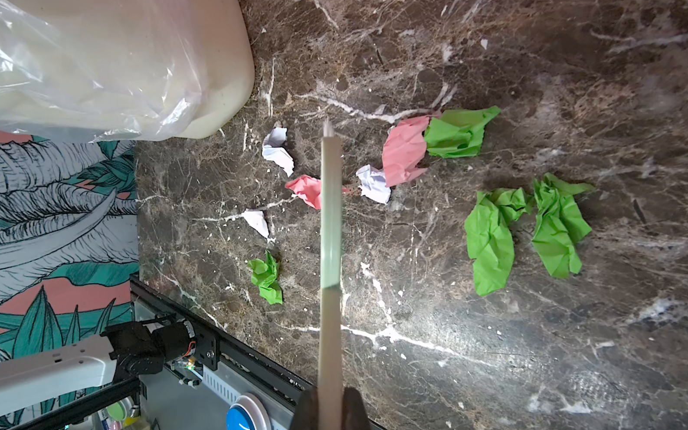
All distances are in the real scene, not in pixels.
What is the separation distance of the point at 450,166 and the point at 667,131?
0.136 metres

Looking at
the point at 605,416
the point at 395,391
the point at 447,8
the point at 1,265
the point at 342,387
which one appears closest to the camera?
the point at 342,387

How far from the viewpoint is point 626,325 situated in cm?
22.0

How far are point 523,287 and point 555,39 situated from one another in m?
0.182

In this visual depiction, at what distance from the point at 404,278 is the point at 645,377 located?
7.33 inches

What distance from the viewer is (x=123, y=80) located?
11.24 inches

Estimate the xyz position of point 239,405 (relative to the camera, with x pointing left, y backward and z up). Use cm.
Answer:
(17.0, -44.3, -29.0)

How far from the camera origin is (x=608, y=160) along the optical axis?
0.738 feet

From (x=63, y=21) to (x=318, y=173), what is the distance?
0.258 m

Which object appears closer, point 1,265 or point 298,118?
point 298,118

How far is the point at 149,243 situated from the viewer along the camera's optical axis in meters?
0.665

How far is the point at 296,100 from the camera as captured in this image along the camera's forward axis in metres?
0.387

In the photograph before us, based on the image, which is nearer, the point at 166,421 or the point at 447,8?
the point at 447,8

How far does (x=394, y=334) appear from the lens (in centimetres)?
32.1

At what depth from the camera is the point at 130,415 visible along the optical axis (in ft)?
2.504

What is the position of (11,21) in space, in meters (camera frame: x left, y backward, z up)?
(0.250, -0.216, 0.136)

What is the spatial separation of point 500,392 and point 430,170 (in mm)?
202

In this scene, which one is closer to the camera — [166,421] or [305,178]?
[305,178]

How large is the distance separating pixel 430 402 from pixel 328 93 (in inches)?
13.47

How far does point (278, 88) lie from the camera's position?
40.4 centimetres

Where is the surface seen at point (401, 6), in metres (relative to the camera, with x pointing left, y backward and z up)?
(-0.055, -0.307, 0.189)

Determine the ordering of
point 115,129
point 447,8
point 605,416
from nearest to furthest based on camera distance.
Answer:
point 605,416
point 447,8
point 115,129

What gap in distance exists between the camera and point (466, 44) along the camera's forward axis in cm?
27.5
